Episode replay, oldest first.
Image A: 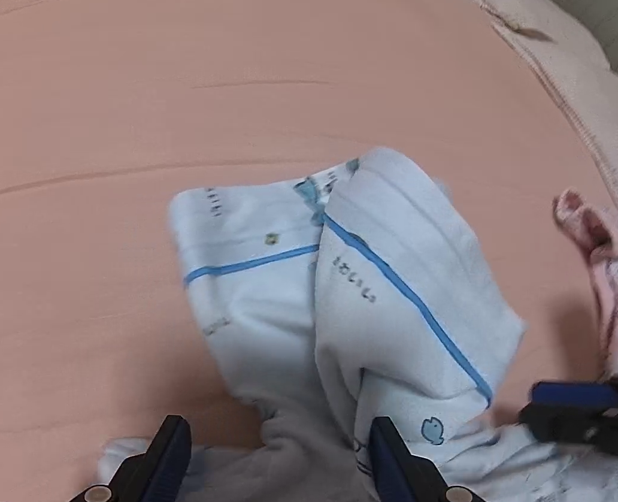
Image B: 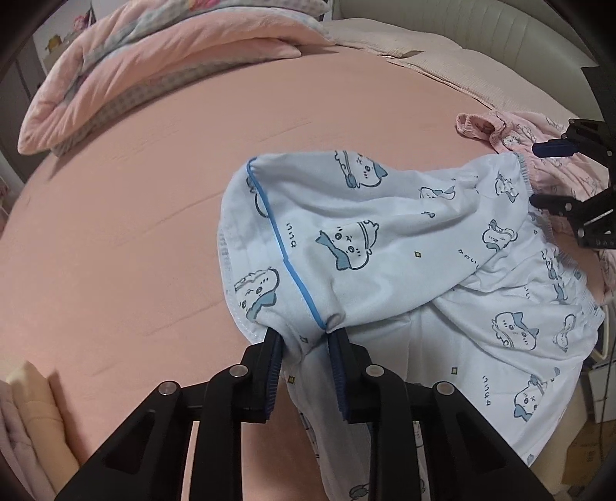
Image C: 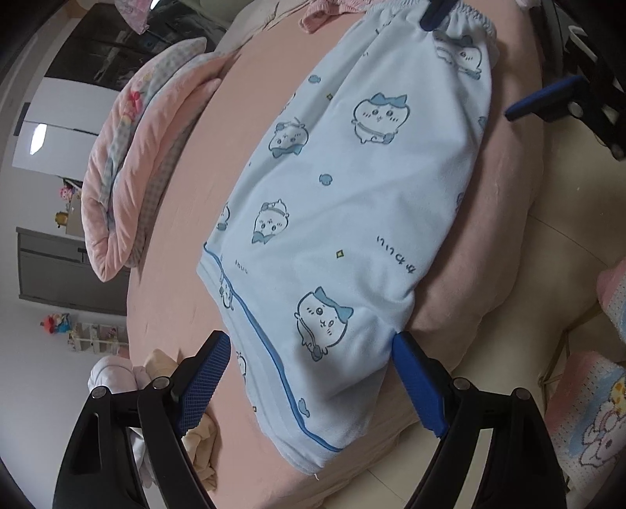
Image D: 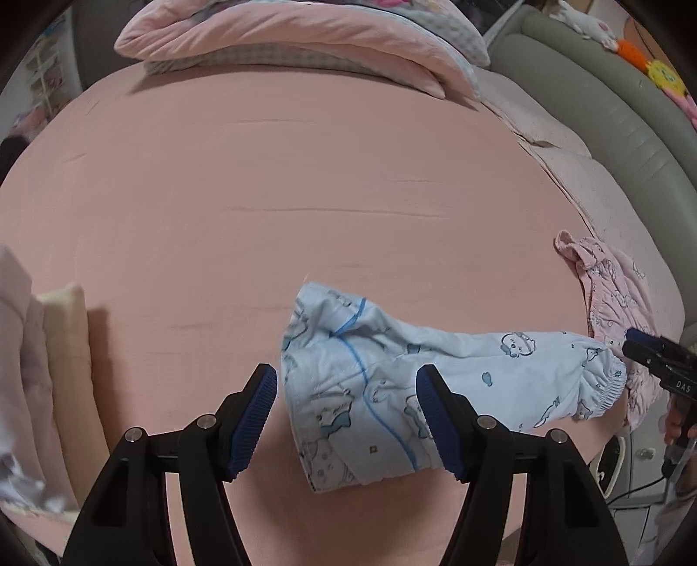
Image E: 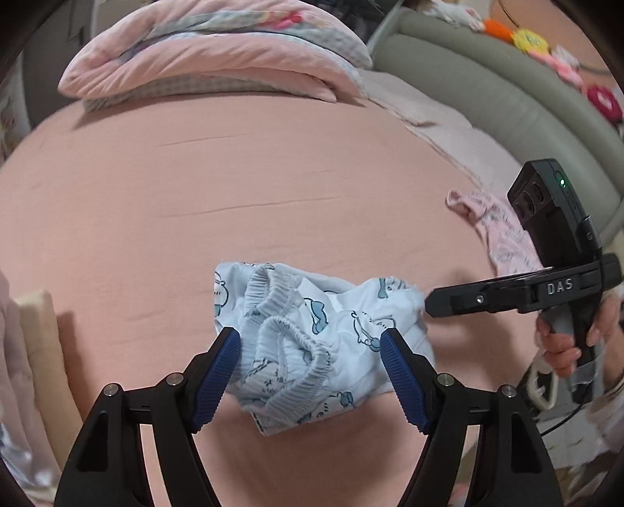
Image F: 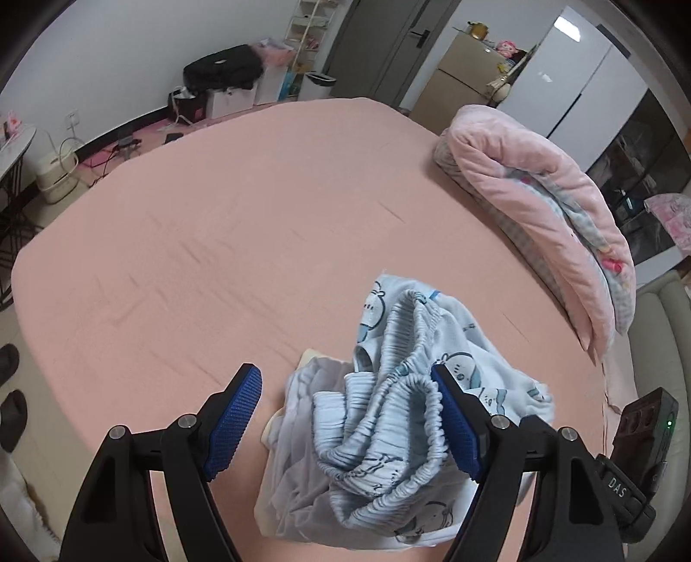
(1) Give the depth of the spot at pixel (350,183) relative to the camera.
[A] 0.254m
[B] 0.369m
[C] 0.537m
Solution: [C]
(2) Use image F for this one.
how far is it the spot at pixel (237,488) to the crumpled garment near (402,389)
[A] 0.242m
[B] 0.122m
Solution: [A]
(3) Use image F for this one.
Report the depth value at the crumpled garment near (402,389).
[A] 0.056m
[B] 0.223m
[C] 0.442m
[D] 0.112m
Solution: [D]
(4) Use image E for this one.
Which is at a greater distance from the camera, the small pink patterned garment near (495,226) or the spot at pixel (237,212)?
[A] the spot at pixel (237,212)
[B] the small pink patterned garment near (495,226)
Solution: [B]
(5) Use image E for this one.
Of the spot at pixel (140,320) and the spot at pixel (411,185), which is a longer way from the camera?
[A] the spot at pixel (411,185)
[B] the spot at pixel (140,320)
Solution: [A]
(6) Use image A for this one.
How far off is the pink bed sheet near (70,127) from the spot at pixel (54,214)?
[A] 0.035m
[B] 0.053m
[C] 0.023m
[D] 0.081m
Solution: [B]
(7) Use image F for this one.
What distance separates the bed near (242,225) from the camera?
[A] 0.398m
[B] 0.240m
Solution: [A]
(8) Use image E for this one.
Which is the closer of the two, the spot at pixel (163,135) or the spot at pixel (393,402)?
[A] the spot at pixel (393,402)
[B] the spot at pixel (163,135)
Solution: [A]
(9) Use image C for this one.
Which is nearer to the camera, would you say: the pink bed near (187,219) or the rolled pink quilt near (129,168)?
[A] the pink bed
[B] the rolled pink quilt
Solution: [A]
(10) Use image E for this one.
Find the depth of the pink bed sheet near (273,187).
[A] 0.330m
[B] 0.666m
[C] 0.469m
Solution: [A]
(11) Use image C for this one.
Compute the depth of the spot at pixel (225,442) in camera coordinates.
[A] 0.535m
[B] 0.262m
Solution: [B]
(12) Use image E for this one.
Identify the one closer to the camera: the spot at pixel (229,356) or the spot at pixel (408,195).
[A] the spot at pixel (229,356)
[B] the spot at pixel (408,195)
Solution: [A]
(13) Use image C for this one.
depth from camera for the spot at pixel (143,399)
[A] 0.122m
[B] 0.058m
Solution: [B]
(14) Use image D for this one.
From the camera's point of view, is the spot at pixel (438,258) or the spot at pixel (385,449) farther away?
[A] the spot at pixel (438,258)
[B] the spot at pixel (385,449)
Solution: [A]
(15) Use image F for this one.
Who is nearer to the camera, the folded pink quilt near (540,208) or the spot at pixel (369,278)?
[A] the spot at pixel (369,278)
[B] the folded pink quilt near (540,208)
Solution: [A]
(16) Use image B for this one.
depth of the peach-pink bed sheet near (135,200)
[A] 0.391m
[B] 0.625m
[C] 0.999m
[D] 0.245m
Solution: [D]
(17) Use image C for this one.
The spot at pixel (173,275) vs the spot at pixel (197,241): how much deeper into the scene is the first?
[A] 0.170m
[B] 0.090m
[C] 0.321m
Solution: [B]
